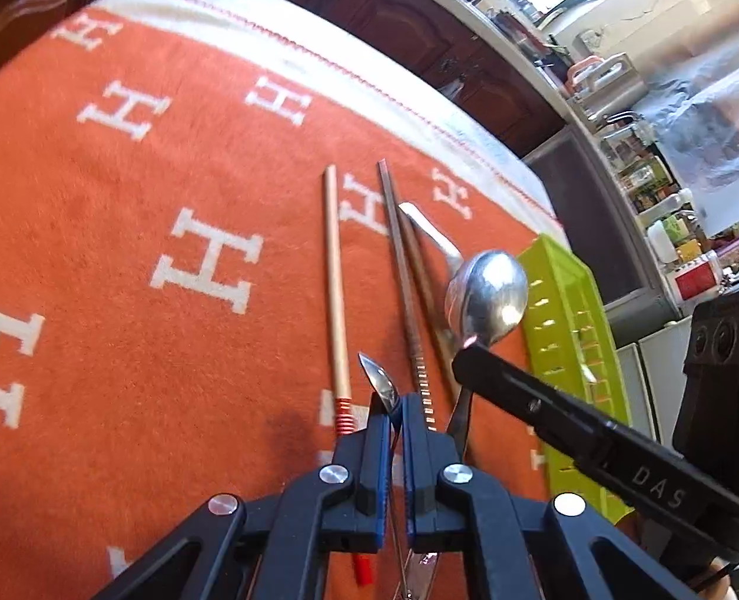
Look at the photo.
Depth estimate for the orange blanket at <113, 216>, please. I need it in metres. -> Maybe 0.121 m.
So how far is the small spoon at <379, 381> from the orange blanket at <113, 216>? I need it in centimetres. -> approx 12.7 cm
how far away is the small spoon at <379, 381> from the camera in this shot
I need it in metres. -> I'd estimate 0.122 m.
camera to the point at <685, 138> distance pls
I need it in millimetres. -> 784 mm or so.
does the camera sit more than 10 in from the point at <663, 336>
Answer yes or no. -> Yes
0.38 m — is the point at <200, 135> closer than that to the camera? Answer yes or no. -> Yes
